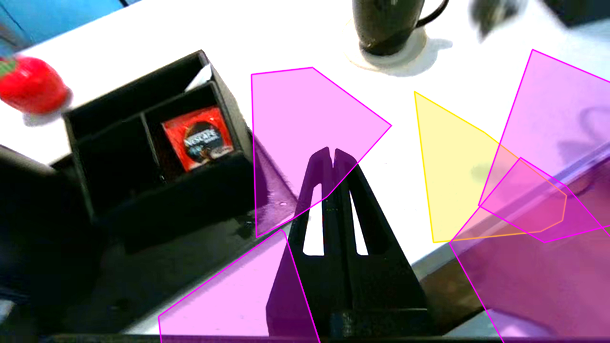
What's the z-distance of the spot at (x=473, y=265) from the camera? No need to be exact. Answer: 1069 mm
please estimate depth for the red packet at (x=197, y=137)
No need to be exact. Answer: 330 mm
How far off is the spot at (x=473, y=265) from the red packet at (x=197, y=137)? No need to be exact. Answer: 1072 mm
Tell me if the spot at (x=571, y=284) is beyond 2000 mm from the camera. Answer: no
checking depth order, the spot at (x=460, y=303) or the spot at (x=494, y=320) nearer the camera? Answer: the spot at (x=494, y=320)
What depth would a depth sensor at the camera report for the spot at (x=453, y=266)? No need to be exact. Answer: 1071 mm
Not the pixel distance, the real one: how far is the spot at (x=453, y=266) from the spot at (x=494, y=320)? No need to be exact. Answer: 293 mm
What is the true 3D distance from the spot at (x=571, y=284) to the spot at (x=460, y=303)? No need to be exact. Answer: 371 mm
